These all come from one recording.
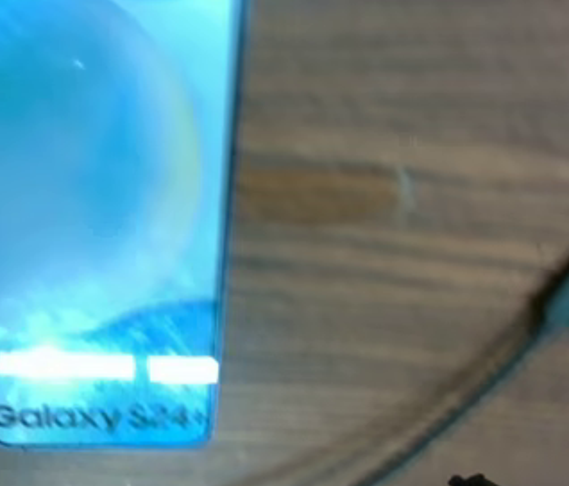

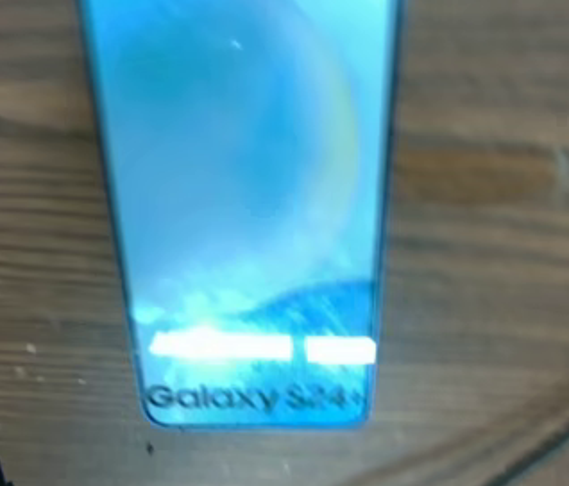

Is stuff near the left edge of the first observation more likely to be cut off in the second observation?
no

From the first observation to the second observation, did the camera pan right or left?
left

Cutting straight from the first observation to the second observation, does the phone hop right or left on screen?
right

